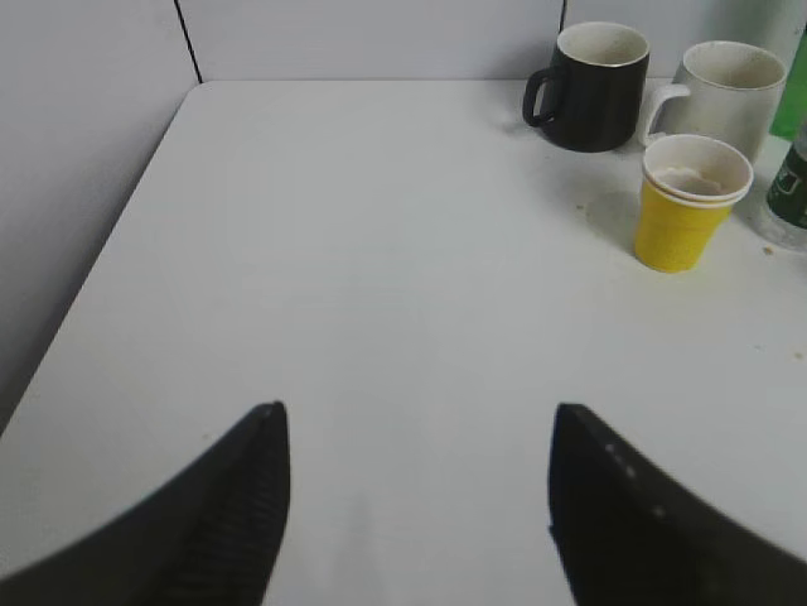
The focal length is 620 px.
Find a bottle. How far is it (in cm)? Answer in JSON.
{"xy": [783, 208], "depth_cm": 47.5}
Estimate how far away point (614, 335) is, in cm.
43.5
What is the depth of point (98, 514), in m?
0.358
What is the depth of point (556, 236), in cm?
50.7
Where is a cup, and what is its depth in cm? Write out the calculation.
Position in the image: (696, 176)
Opposite edges: (688, 267), (701, 137)
Size in the image = √((701 - 688)² + (267 - 137)²) = 131 px
Real size ≈ 9.6 cm
Distance from the camera = focal length × real size / size in the image = 620 × 9.6 / 131 = 45.4 cm
